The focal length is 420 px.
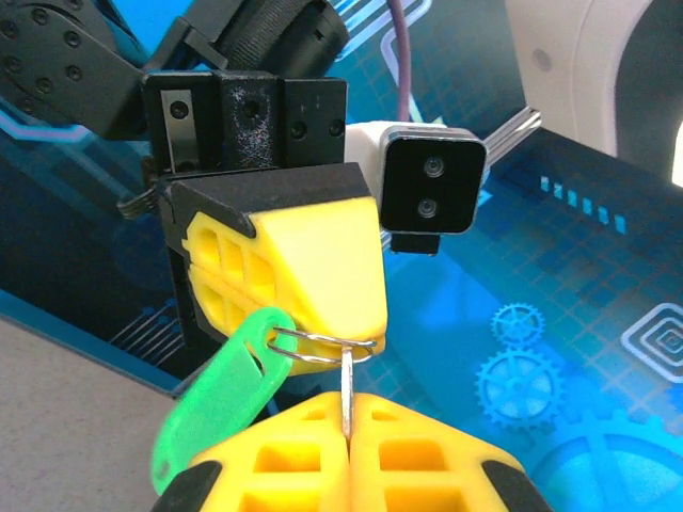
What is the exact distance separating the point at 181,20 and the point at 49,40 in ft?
0.183

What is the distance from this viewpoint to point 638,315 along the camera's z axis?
598 millimetres

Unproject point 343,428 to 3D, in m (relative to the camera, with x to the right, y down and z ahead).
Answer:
(0.000, 0.029, 0.073)

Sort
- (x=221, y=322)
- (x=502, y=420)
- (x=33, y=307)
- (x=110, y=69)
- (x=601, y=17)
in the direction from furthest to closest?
1. (x=601, y=17)
2. (x=33, y=307)
3. (x=502, y=420)
4. (x=110, y=69)
5. (x=221, y=322)

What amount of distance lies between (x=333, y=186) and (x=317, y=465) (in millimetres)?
74

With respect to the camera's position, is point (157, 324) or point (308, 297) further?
point (157, 324)

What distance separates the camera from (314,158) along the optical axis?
6.07 inches

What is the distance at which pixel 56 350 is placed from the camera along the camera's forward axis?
63.5cm

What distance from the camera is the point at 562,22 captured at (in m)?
2.151

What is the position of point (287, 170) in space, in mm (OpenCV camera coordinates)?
(-17, -27, 127)

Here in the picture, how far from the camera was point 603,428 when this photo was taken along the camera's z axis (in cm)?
54.0

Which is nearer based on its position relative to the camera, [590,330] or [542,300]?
[590,330]

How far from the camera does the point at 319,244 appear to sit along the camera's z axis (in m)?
0.100

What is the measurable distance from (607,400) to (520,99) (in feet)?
2.012

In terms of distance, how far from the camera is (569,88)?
2.436m

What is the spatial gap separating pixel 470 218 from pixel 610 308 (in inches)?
22.24

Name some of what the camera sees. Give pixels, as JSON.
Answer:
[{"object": "small grey key", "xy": [346, 376]}, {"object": "thin wire ring", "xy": [320, 344]}, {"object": "bright-green keyring tag", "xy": [215, 400]}]

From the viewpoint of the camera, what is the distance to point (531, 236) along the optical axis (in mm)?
753
